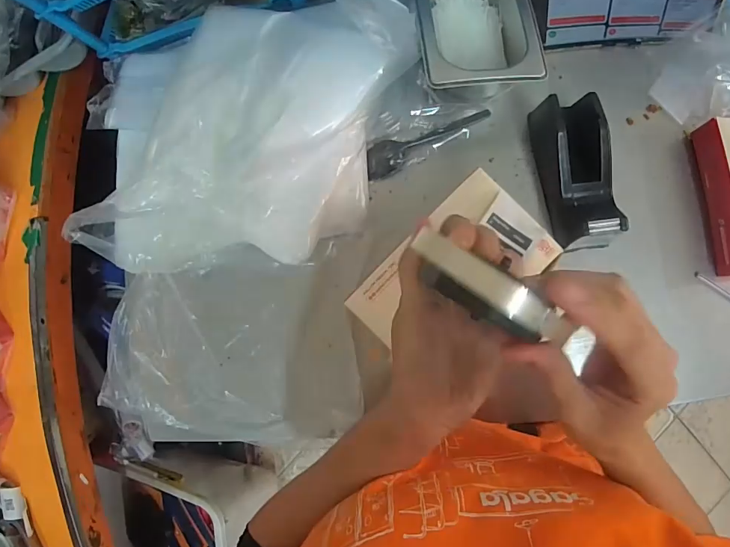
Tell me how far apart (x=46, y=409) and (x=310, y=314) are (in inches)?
18.73

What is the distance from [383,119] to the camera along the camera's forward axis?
481mm

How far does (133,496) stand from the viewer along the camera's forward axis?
3.697ft

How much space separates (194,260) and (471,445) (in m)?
0.350

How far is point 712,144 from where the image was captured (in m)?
0.386

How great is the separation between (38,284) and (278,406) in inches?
17.11

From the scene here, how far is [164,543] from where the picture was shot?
106.0 cm

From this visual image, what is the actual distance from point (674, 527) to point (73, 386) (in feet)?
2.604

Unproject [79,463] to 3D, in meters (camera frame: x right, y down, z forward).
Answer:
(-0.487, 0.281, 0.606)

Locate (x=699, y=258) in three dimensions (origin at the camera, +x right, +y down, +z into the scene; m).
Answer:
(0.369, -0.031, 0.417)

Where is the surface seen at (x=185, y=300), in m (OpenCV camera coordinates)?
(-0.207, 0.025, 0.500)

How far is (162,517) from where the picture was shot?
1084 millimetres

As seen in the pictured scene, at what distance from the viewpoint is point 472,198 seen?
40.3 cm

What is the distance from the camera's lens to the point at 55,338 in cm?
59.6

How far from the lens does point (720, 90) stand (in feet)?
1.323

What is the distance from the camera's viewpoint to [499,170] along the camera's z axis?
0.464 metres
